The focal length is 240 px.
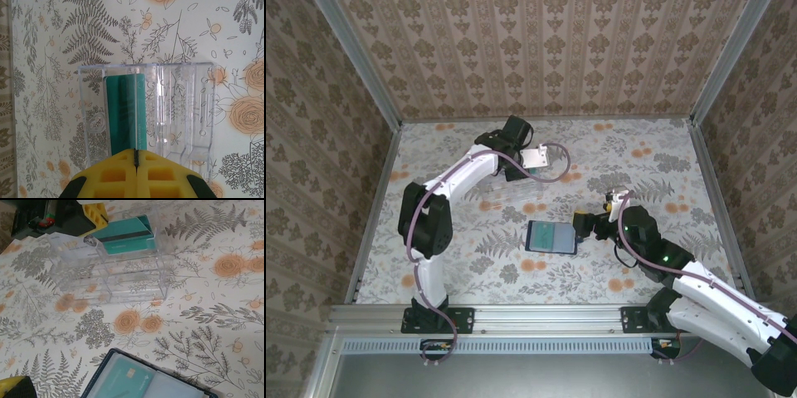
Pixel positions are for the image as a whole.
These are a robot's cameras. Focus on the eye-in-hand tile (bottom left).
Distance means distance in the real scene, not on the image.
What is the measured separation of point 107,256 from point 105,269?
48mm

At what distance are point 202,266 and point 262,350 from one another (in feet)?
0.513

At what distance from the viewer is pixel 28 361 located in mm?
404

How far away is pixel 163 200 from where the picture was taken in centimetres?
52.4

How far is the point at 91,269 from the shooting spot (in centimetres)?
47.9

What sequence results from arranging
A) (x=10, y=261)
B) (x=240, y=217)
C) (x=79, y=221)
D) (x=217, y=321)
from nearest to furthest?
(x=79, y=221), (x=217, y=321), (x=240, y=217), (x=10, y=261)

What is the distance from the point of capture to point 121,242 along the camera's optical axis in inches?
14.82

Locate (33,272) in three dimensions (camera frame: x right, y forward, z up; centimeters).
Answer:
(-22.3, 56.5, 5.9)

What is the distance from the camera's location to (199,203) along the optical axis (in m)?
0.464

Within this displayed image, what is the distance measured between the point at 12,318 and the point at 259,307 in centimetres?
44.1

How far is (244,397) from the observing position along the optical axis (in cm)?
24.1

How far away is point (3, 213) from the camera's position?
0.755 m

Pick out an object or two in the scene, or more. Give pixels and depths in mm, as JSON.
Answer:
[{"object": "teal credit card", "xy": [128, 234], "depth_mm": 363}]

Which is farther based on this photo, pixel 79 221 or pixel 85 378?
pixel 85 378

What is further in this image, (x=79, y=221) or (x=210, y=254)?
(x=210, y=254)

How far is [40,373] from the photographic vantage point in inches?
14.88

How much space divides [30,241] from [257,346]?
2.034ft

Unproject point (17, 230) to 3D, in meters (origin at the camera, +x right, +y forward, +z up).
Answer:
(-0.119, 0.259, 0.071)
